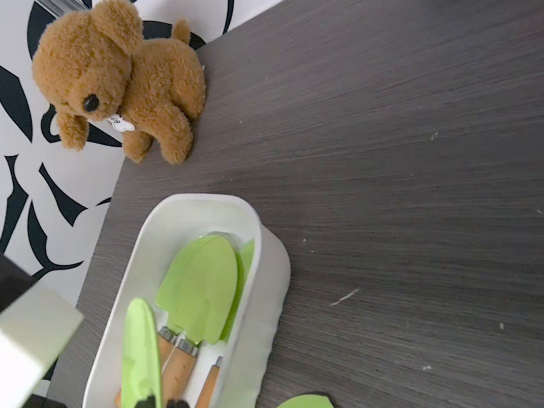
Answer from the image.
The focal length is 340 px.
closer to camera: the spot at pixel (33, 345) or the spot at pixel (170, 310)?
The spot at pixel (33, 345)
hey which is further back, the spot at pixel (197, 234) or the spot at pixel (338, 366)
The spot at pixel (197, 234)
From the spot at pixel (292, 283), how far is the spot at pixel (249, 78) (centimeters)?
26.0 cm
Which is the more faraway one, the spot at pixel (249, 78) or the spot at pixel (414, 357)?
The spot at pixel (249, 78)
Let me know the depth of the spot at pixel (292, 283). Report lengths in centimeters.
30.2 cm
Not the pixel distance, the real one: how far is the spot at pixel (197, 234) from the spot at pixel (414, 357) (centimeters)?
21.4 cm
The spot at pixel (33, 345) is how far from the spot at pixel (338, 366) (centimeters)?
22.3 cm
